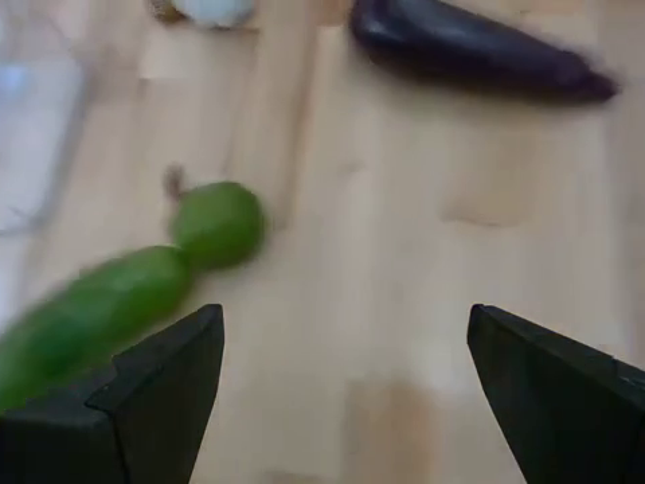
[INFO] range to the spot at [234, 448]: 222mm
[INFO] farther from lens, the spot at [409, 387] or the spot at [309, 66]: The spot at [309, 66]
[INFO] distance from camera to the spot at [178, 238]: 230mm
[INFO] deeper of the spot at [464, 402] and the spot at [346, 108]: The spot at [346, 108]
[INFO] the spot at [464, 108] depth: 270mm
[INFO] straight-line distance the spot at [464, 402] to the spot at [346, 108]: 187mm
